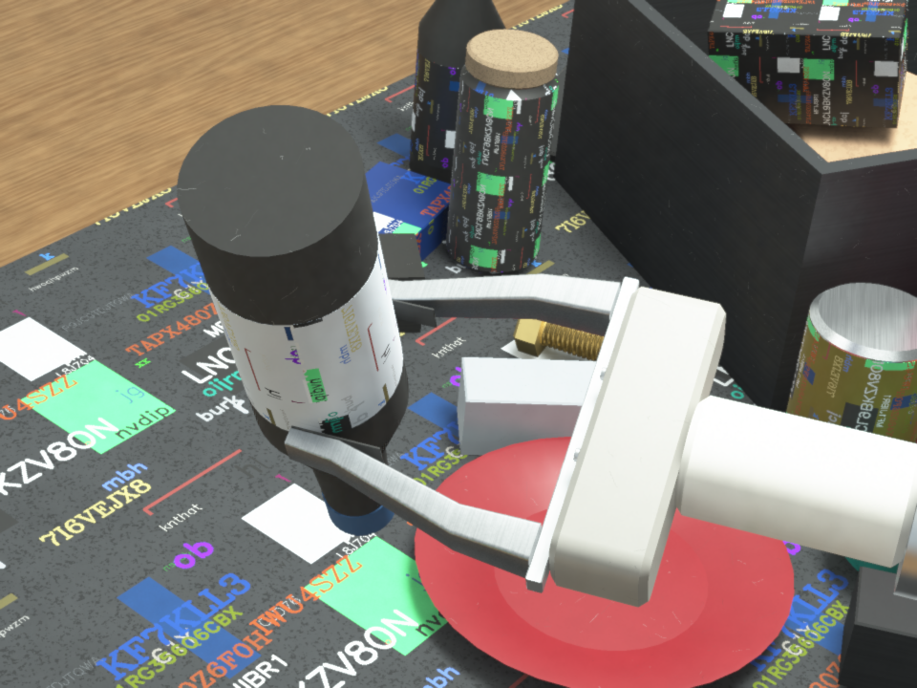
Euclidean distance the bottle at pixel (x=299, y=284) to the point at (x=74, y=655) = 0.384 m
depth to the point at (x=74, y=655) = 0.890 m
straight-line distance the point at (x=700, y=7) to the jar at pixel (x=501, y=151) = 0.221 m
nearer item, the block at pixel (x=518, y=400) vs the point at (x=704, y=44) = the block at pixel (x=518, y=400)
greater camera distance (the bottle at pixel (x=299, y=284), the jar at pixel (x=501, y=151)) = the jar
